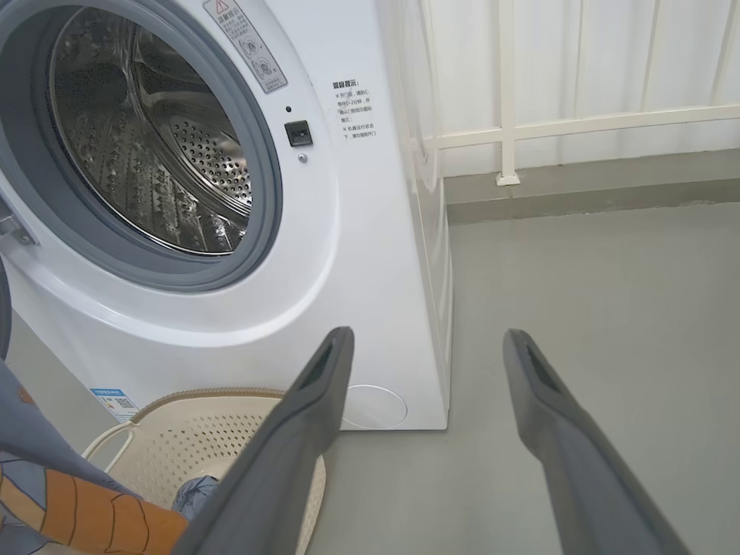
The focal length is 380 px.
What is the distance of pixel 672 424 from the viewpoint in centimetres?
47.2

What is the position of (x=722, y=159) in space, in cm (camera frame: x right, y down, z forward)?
(99.3, -33.4, 94.3)

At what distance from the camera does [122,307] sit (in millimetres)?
535

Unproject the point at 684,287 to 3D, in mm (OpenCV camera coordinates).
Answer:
(614, 19, 671)

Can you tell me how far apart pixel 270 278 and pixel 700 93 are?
115.4 cm

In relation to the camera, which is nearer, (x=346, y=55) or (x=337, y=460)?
(x=346, y=55)

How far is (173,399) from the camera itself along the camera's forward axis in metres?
0.575

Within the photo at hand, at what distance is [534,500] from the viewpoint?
44.9cm

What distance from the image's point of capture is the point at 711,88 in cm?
85.0

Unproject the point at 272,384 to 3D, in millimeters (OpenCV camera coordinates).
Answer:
(-133, 147, 543)

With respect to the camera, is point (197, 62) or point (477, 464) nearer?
point (197, 62)

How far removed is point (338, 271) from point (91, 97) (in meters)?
0.411

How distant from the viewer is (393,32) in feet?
0.988

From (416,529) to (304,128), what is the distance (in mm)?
473

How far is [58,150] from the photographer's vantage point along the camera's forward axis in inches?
18.64

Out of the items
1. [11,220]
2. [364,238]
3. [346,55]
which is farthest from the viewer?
[11,220]

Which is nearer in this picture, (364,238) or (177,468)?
(364,238)

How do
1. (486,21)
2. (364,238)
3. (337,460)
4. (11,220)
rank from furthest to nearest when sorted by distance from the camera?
(486,21)
(337,460)
(11,220)
(364,238)

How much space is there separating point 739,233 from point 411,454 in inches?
35.31

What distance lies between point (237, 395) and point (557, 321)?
559 mm

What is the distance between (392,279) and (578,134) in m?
0.976

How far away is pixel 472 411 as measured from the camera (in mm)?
577

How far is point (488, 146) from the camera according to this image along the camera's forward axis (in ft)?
3.542
